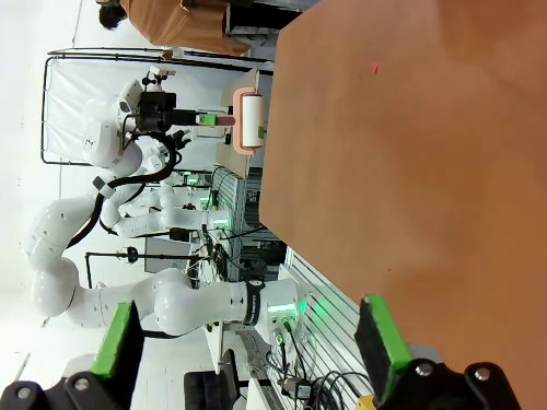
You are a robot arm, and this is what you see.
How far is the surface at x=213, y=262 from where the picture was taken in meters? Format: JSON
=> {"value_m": 2.137}
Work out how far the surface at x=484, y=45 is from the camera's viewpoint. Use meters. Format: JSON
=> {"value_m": 0.400}
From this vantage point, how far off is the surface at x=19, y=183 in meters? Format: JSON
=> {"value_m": 2.831}
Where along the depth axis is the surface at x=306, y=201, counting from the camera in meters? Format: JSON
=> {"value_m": 0.961}
